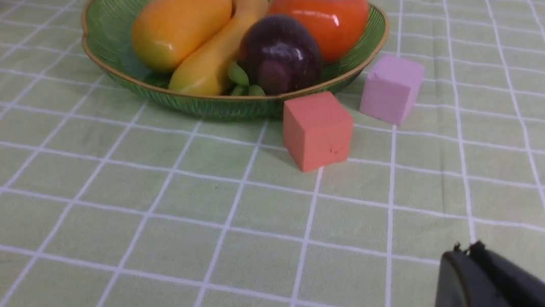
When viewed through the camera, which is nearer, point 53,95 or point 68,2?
point 53,95

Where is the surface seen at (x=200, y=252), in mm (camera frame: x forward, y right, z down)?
(261, -41, 56)

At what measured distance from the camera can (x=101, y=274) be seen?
0.250m

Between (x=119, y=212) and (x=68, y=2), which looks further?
(x=68, y=2)

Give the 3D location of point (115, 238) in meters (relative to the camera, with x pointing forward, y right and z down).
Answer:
(0.268, -0.090, 0.049)

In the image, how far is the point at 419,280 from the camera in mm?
247

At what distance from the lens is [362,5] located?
0.387 meters

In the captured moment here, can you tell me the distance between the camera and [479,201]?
0.290 metres

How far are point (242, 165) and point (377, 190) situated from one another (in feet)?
0.300

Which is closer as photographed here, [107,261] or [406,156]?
[107,261]

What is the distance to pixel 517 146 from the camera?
13.02 inches

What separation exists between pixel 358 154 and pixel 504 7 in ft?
1.018

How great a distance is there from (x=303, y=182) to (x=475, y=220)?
109 millimetres

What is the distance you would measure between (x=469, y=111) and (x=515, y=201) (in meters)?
0.096

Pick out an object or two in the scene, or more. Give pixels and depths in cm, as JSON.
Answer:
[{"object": "plate", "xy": [108, 68], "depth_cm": 33.0}]

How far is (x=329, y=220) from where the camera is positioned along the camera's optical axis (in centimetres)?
27.8

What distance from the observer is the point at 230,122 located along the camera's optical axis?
1.152 feet

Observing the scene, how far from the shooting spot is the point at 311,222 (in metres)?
0.277
